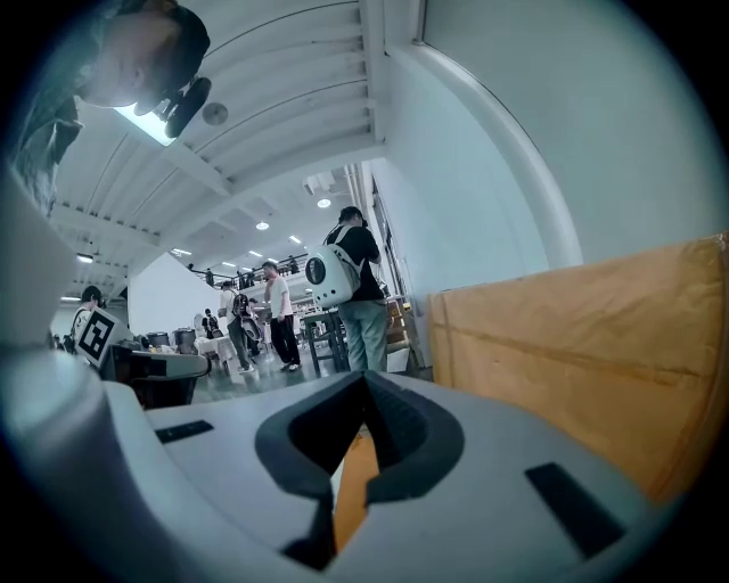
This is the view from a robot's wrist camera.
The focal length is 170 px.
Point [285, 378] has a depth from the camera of 2.1 m.
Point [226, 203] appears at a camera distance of 1.7 m.
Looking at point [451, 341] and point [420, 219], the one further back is point [420, 219].
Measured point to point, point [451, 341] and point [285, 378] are 2.1 m apart.
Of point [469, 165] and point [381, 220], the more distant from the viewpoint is point [381, 220].
